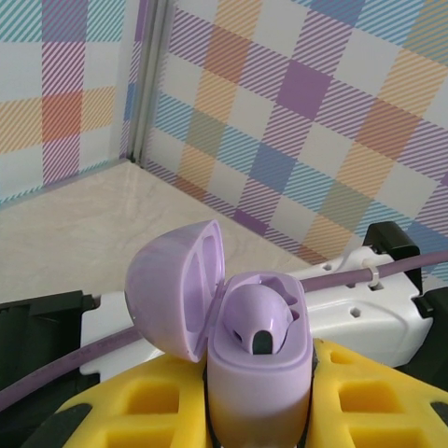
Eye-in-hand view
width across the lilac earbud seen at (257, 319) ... 1.3 centimetres.
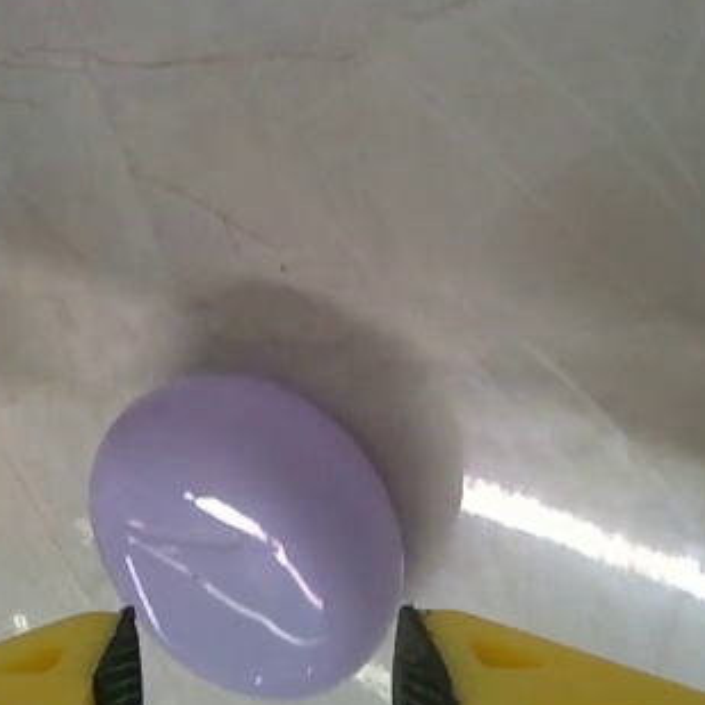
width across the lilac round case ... 4.7 centimetres.
